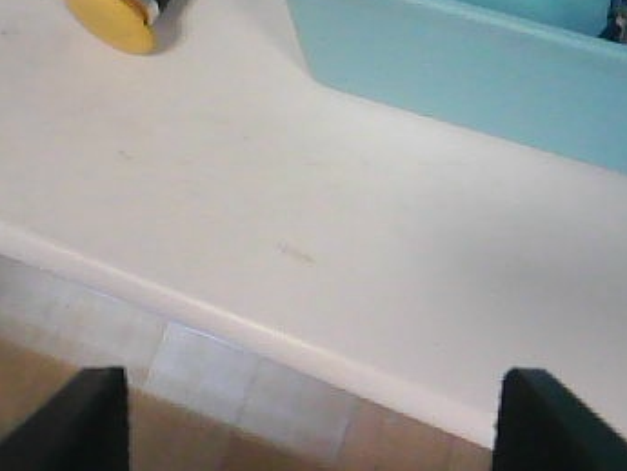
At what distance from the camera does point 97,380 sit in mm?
105

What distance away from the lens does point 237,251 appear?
33.5cm

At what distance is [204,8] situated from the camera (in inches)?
14.09

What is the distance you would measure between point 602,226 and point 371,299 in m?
0.090

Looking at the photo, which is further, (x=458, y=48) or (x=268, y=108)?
(x=268, y=108)

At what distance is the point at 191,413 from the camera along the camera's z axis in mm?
1042

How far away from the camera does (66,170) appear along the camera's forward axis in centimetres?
34.2

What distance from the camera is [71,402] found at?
10.0 centimetres

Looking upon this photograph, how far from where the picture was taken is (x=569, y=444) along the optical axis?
9.2 cm

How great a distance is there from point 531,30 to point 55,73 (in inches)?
7.67

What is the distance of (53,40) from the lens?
13.96 inches

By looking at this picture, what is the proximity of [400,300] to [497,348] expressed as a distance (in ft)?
0.125

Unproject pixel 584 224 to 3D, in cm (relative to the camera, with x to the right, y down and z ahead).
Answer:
(10.1, -0.4, 33.4)

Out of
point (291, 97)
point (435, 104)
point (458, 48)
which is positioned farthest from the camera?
point (291, 97)

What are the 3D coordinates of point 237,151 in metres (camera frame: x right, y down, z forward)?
(-0.029, -0.032, 0.344)

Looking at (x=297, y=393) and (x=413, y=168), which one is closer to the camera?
(x=413, y=168)

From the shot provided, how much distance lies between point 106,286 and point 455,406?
0.136 metres

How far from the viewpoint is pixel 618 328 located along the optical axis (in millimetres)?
324

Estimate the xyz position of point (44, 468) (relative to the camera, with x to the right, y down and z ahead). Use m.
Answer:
(-0.025, 0.022, 0.085)

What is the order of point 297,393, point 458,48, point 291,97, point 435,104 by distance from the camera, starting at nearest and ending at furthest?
point 458,48 < point 435,104 < point 291,97 < point 297,393

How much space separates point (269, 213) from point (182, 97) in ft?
0.193

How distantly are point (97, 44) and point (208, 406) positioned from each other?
2.435ft
